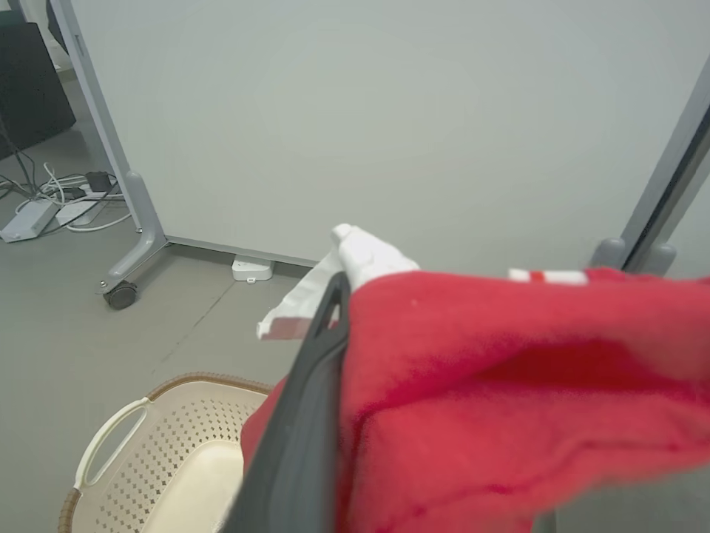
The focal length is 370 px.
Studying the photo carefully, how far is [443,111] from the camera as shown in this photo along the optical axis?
542mm

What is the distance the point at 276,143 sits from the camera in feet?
2.13

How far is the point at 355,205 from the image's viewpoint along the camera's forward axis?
0.69 meters

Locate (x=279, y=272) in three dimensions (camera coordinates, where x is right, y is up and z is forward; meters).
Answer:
(-0.188, -0.016, 0.895)

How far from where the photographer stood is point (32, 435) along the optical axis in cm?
57.6

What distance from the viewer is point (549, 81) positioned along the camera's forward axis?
479 millimetres

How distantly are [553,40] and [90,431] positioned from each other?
2.961 feet

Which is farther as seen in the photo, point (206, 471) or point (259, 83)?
point (259, 83)

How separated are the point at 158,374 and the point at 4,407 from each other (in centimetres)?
26.3

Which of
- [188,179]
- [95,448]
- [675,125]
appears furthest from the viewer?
[188,179]

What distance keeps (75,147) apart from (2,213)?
0.56m

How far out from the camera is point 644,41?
423mm

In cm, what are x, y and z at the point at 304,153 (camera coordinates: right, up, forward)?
(-9.3, 20.3, 64.8)

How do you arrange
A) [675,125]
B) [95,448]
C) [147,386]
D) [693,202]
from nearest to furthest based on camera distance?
[95,448] < [675,125] < [693,202] < [147,386]

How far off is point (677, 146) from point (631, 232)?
0.15 meters

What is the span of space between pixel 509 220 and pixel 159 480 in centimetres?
66.9

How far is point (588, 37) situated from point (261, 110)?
494 millimetres

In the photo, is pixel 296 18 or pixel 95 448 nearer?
pixel 95 448

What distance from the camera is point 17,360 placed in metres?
0.69

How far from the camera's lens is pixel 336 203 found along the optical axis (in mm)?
693

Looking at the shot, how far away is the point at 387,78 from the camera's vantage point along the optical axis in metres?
0.53

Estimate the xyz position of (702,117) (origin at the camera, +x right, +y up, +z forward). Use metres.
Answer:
(0.467, 0.201, 0.453)

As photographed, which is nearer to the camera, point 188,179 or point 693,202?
point 693,202
